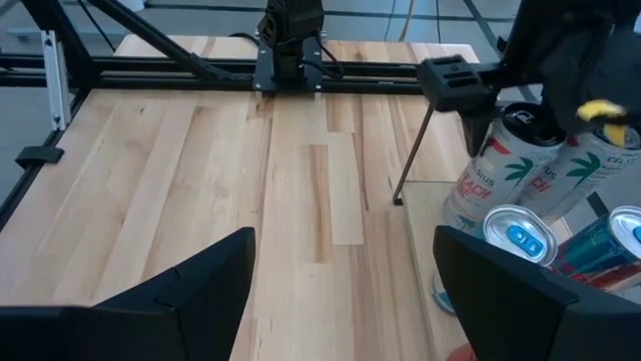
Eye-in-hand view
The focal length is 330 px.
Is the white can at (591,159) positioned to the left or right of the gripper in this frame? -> right
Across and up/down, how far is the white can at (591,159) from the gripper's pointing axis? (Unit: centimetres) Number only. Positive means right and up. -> [22.9, -2.4]
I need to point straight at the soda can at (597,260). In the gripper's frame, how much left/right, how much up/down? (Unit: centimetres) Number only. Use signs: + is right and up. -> [21.2, -9.2]
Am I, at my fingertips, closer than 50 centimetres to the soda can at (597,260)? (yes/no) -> Yes.
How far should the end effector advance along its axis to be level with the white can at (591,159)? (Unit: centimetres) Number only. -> 17.5
